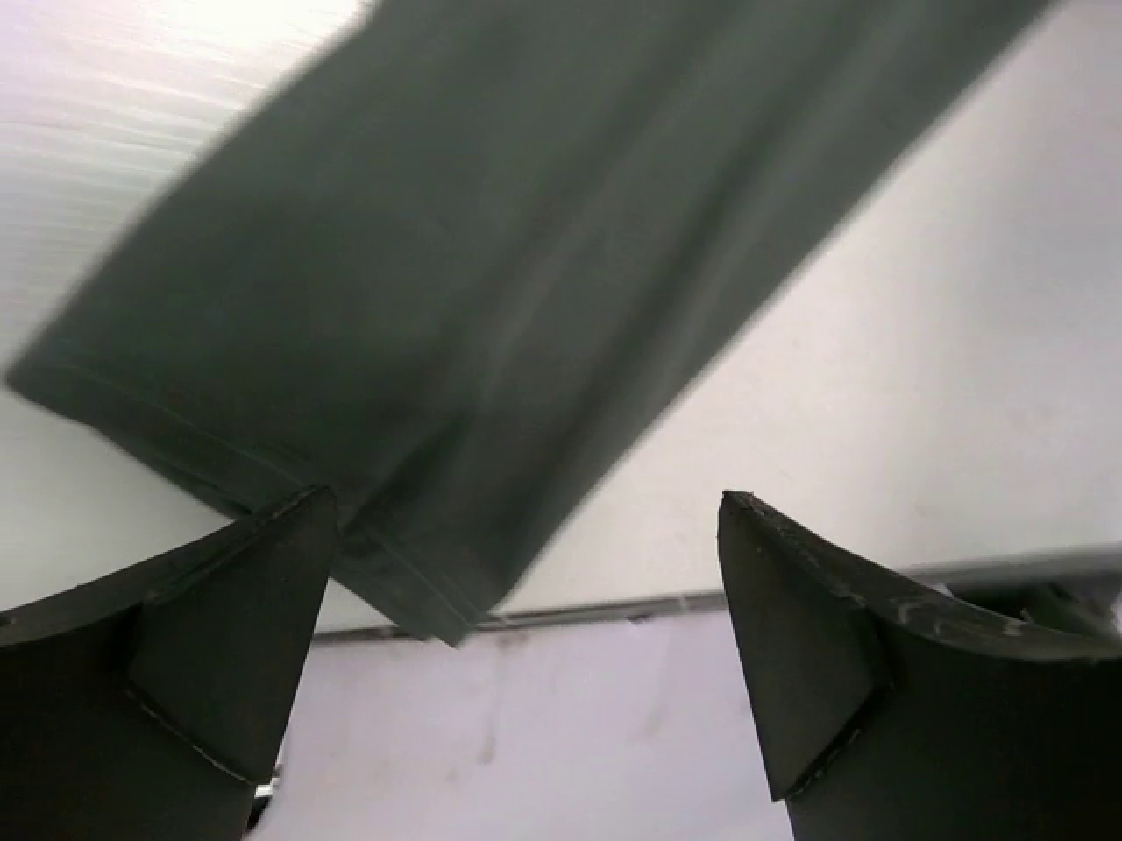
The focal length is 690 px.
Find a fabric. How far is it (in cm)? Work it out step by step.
Pixel: (468, 253)
Opposite edges: (354, 35), (707, 358)
Span in the image = √((707 - 354)² + (358 - 35)²) = 478 px
Real span ≈ 17.0 cm
Distance = focal length · real span / span in the image = 690 · 17.0 / 478 = 24.5 cm
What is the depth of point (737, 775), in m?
0.442
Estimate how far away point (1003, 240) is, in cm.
31.2
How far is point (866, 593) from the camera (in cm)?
8.8
